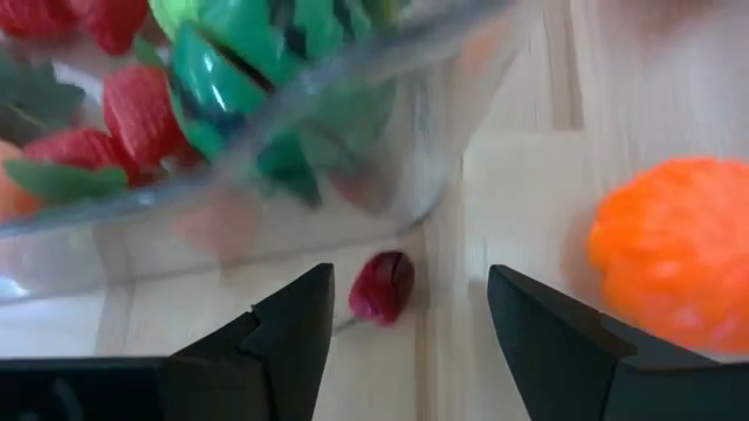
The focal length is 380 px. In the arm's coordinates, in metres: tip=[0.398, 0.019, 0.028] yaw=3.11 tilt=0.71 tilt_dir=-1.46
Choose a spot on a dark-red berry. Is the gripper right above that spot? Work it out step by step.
Dark-red berry: at (384, 287)
Spot straight below the gripper: (414, 287)
Offset right in the picture ≈ -0.009 m
Offset up in the picture ≈ 0.000 m
Picture right, in the arm's axes = (cos(yaw), sin(yaw)) = (cos(3.11), sin(3.11)) = (-1.000, 0.032)
Picture up, in the arm's axes = (-sin(yaw), cos(yaw)) = (-0.032, -1.000)
Move = offset right × picture right + offset up × picture up = -0.009 × (-1.000, 0.032) + 0.000 × (-0.032, -1.000) = (0.009, 0.000) m
Goal = tip + move = (0.398, 0.019) + (0.009, 0.000) = (0.407, 0.019) m
Distance to move = √(0.009² + 0.000²) = 0.009 m
Lined up (within 0.02 m)? 0.009 < 0.02, so yes
